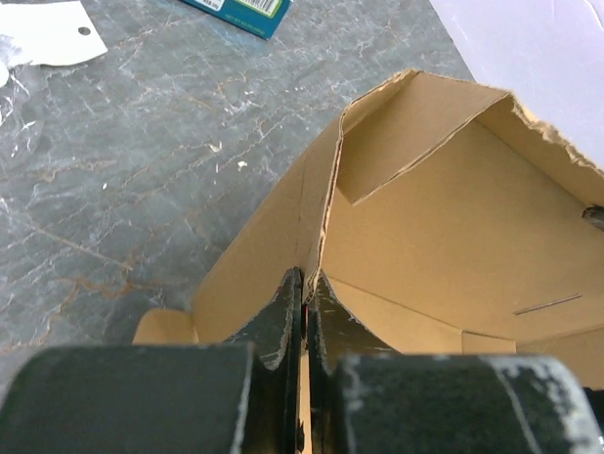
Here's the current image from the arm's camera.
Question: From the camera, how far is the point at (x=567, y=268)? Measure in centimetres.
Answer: 24.1 centimetres.

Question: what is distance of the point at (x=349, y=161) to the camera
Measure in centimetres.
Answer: 15.6 centimetres.

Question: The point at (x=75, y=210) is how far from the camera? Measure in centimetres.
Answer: 23.9 centimetres.

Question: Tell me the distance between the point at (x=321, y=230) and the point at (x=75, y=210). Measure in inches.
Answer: 7.3 inches.

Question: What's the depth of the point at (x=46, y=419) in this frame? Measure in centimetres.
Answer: 3.0 centimetres.

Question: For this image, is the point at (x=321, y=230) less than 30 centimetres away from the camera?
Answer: Yes.

